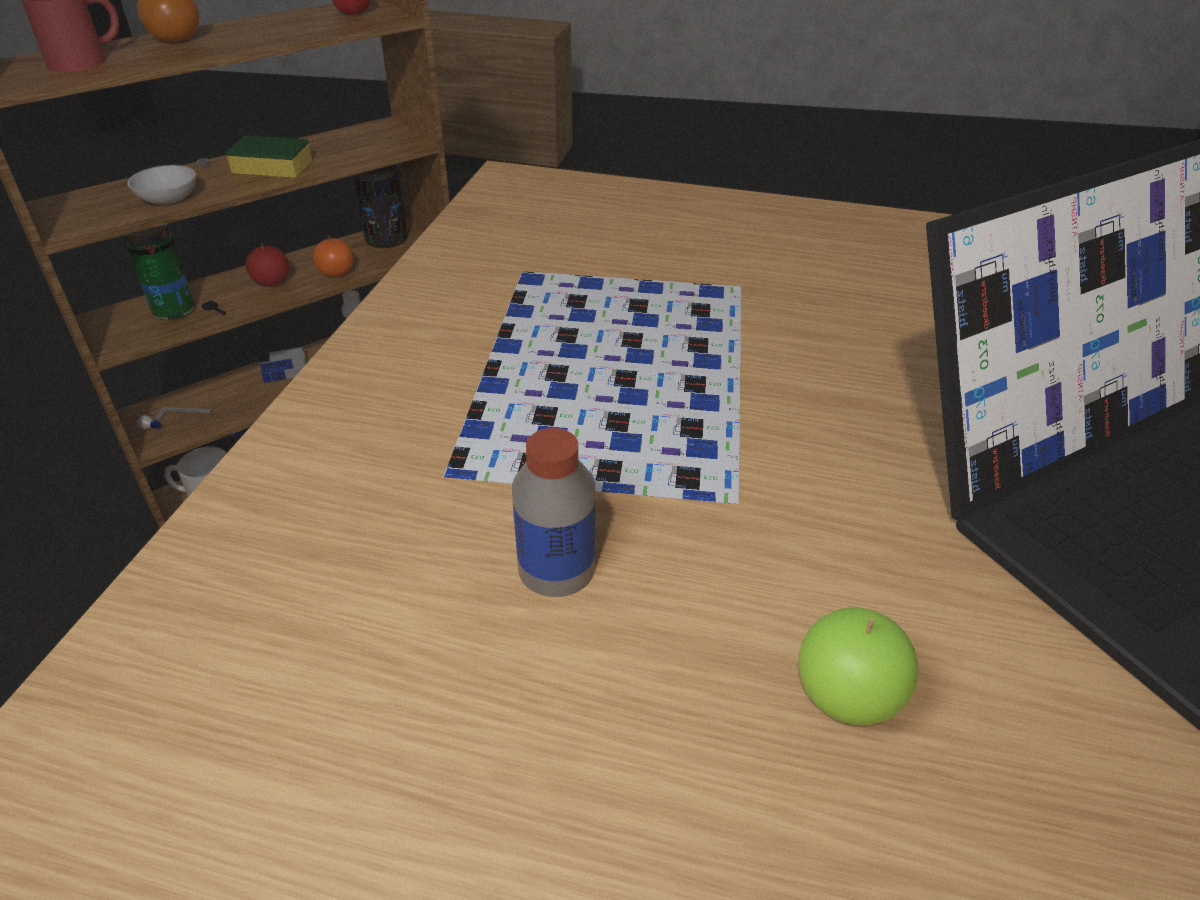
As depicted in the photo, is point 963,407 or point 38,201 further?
point 38,201

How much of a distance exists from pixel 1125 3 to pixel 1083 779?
325.2cm

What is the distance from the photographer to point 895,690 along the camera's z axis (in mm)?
457

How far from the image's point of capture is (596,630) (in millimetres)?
538

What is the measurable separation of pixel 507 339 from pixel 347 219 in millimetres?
1962

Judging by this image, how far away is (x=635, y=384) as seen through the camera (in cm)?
72.6

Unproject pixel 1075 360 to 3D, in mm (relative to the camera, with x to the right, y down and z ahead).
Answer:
(327, -61, 615)

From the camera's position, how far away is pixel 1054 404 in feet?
2.016

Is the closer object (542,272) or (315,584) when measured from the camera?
(315,584)

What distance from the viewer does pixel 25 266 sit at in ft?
7.646

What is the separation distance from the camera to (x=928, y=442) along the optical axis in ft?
2.209

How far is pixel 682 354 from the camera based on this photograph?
29.88 inches

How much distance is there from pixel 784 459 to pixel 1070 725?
0.827ft

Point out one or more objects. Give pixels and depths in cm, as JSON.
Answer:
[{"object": "bottle", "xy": [554, 515], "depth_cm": 51.1}]

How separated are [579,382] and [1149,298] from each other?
1.383 feet

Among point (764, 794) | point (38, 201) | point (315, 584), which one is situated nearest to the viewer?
point (764, 794)

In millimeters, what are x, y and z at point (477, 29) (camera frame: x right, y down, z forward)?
(-360, -1235, 2630)

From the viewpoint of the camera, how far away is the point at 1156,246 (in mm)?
631
